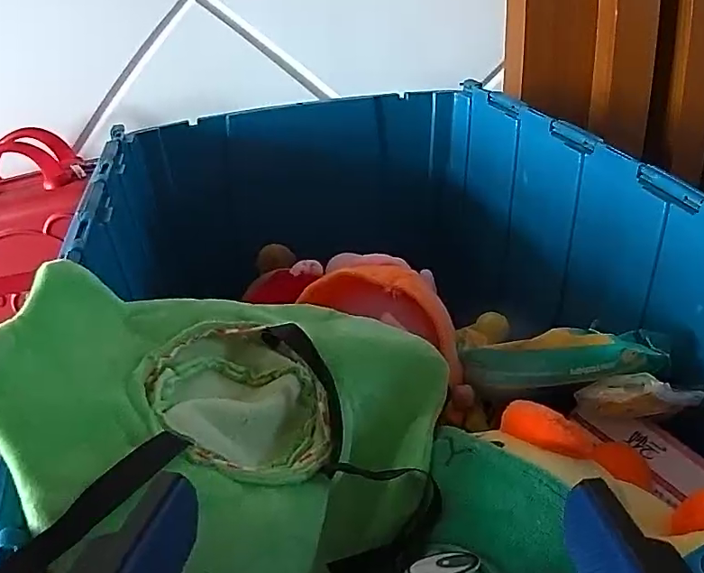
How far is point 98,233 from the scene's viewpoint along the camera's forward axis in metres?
0.322

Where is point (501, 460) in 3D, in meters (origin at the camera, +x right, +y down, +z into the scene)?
(0.057, 0.066, 0.199)

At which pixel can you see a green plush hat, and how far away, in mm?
(216,435), 197 mm

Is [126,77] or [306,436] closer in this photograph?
[306,436]

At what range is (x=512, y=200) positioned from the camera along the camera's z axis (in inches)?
20.98

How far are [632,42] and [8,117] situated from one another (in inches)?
35.29

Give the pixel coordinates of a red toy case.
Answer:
(9,227)

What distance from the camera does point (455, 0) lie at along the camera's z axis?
734mm

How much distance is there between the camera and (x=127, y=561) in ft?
0.257

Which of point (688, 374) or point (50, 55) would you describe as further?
point (50, 55)

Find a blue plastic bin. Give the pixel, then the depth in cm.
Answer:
[638,227], 36.8 cm

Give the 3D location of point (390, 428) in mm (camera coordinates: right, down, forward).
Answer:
(17, 61, 233)

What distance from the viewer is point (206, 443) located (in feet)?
0.625

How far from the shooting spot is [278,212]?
2.008ft

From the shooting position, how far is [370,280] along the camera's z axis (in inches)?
13.26

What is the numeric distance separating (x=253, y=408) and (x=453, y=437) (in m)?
0.084

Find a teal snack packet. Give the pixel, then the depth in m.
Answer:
[558,349], 0.315 m

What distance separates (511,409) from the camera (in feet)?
0.768

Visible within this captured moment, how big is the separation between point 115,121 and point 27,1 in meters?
0.235

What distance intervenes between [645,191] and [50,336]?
37.5 centimetres

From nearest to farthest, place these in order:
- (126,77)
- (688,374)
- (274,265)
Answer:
1. (688,374)
2. (274,265)
3. (126,77)
